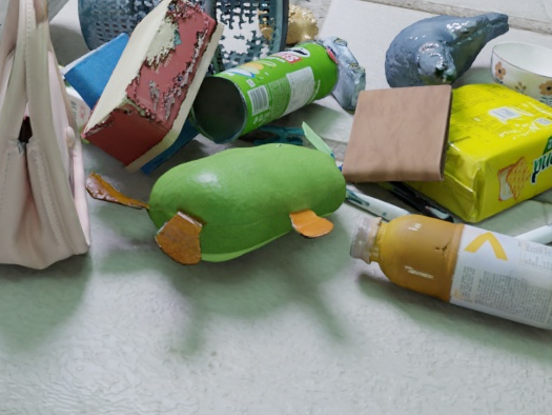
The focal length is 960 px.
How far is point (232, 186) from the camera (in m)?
0.814
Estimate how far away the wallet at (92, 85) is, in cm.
98.6
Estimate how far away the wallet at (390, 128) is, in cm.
96.8
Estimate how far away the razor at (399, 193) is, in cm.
96.4
